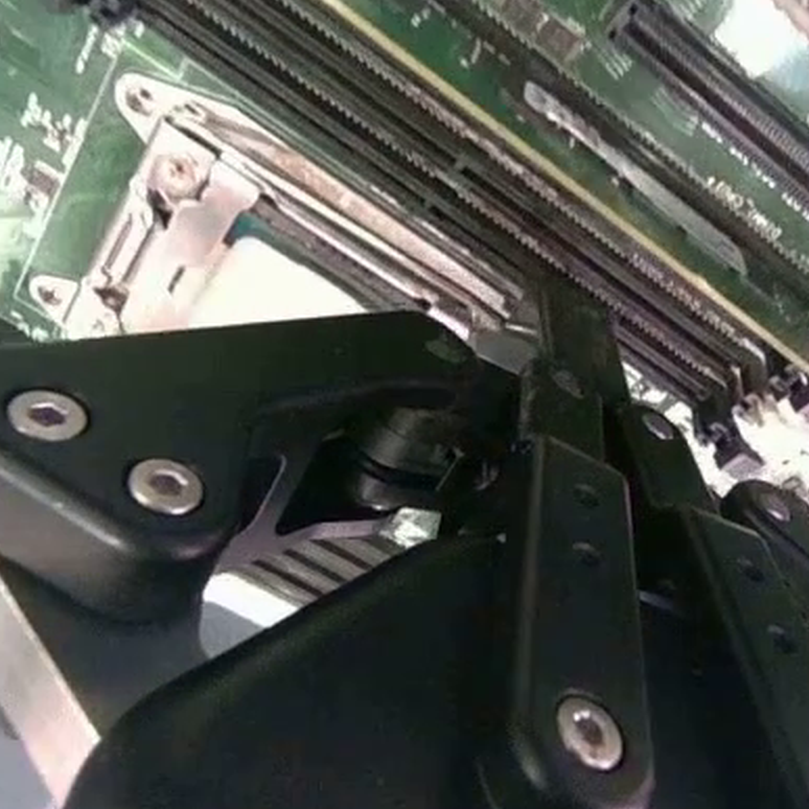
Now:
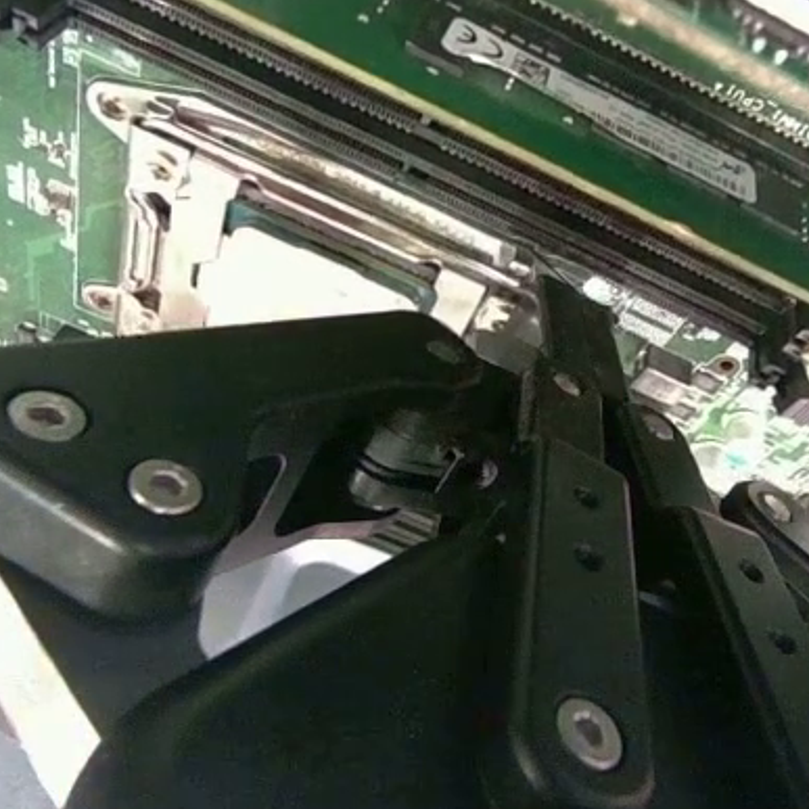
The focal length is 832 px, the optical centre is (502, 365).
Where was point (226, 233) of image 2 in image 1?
[227, 242]
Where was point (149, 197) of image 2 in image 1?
[151, 195]
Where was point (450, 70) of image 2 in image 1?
[532, 119]
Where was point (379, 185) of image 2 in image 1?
[390, 219]
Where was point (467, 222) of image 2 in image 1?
[466, 267]
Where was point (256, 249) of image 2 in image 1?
[254, 262]
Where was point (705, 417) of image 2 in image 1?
hidden
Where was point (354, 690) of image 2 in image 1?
on the gripper
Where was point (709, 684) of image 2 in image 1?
on the gripper
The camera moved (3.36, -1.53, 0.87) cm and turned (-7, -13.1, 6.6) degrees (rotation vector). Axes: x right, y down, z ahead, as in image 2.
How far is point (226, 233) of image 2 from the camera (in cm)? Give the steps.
Match in image 1: (227, 242)
Lens distortion: small
Corrected for the turn = (227, 242) rotated by (7, 13.1, -6.6) degrees = (405, 165)
Parallax in x = 405 - 226 = 179 px
Pixels from centre = 405 - 502 = -97 px
Depth = (focal length * move right - pixels from centre * move ahead) / parallax = (832 * 3.36 - (-97) * 0.87) / 179 = (2795.52 - (-84.39)) / 179 = 2879.91 / 179 = 16.1 cm
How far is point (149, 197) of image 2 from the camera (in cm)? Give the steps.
Match in image 1: (151, 195)
Lens distortion: small
Corrected for the turn = (151, 195) rotated by (7, 13.1, -6.6) degrees = (330, 131)
Parallax in x = 330 - 149 = 181 px
Pixels from centre = 330 - 502 = -172 px
Depth = (focal length * move right - pixels from centre * move ahead) / parallax = (832 * 3.36 - (-172) * 0.87) / 181 = (2795.52 - (-149.64)) / 181 = 2945.16 / 181 = 16.3 cm
